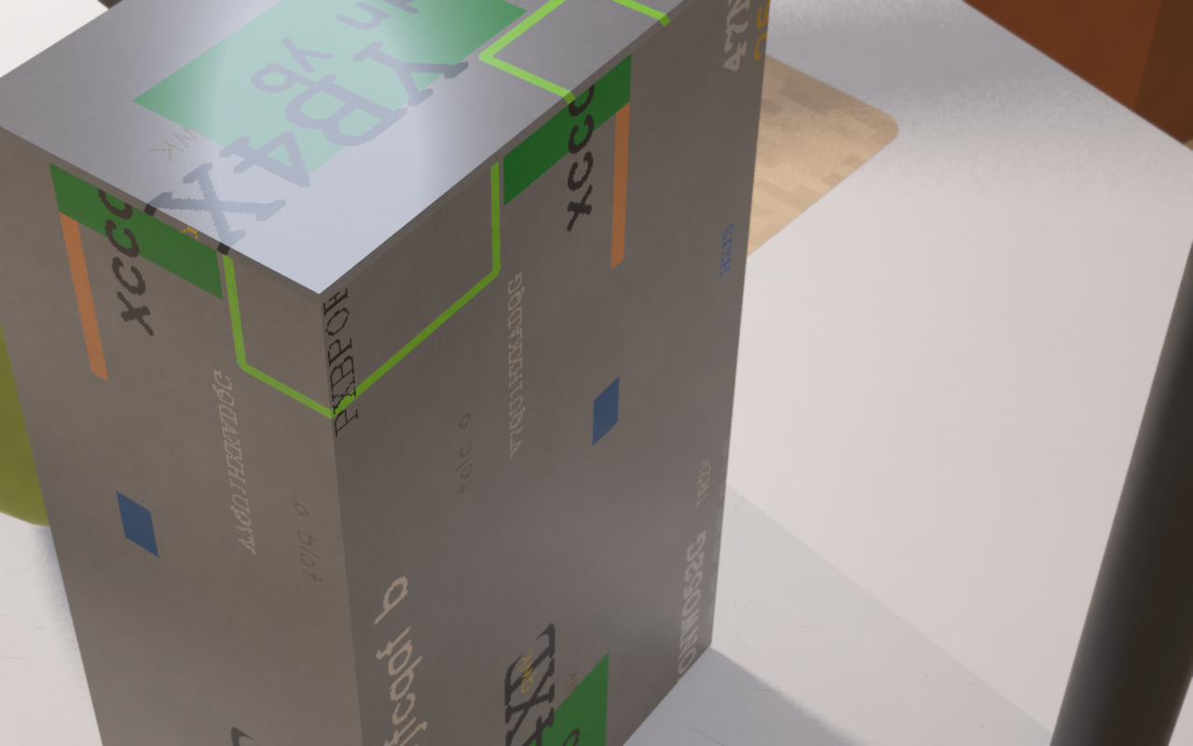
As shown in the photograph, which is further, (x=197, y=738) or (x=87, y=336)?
(x=197, y=738)

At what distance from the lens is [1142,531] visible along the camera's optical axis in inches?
13.20

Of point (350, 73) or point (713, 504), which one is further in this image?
point (713, 504)

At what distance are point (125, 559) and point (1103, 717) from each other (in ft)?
0.561

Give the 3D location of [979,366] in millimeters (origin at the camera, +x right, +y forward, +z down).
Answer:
(161, 878, -3)

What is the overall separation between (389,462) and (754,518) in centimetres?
17.6

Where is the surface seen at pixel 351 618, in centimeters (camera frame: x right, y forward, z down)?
(-3.3, 27.9, 3.3)

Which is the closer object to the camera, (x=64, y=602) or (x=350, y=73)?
(x=350, y=73)

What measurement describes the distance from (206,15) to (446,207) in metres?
0.051

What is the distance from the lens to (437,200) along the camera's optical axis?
25.3cm

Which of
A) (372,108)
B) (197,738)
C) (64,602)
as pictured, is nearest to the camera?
(372,108)

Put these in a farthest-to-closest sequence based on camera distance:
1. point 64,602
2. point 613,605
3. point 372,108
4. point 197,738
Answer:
1. point 64,602
2. point 613,605
3. point 197,738
4. point 372,108

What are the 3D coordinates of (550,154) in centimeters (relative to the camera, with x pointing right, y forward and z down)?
(-0.6, 27.0, -2.8)

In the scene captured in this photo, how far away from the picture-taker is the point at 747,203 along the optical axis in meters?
0.331

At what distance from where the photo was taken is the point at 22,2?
565 millimetres

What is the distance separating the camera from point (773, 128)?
994mm

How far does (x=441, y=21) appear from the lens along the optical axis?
0.280 metres

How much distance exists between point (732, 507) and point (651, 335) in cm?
12.1

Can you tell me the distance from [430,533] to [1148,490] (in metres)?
0.118

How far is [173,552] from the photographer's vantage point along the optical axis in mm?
299

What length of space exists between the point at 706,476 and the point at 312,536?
0.364 feet

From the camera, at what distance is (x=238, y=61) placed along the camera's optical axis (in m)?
0.273

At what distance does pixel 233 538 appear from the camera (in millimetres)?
286
